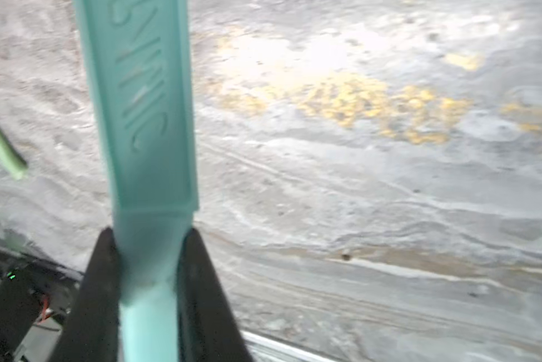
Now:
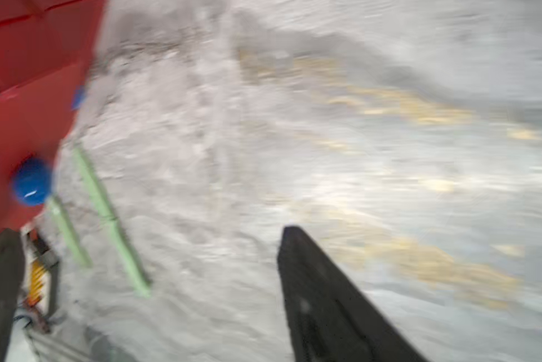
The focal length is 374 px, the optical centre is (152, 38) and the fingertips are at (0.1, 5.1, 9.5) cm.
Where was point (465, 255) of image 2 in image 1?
[395, 79]
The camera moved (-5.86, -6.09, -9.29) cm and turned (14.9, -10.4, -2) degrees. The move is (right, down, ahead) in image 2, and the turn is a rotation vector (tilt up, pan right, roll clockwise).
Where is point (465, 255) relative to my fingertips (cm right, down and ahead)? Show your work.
Match in image 1: (395, 79)
Lens distortion: small
Corrected for the turn = (395, 79) rotated by (-14.9, 10.4, 2) degrees = (527, 211)
Disparity in x = 527 - 465 = 62 px
Pixels from centre = 527 - 152 = 375 px
Depth = (focal length * move right - pixels from centre * move ahead) / disparity = (374 * (-5.86) - 375 * (-9.29)) / 62 = (-2191.64 - (-3483.75)) / 62 = 1292.11 / 62 = 20.8 cm
Right of the camera ~ 17.5 cm
Down from the camera ~ 11.3 cm
Offset = (right, down, depth) - fingertips = (17.5, 11.3, 20.8) - (0.1, 5.1, 9.5) = (17.4, 6.2, 11.3) cm
Would closing now pinch that exact spot? no
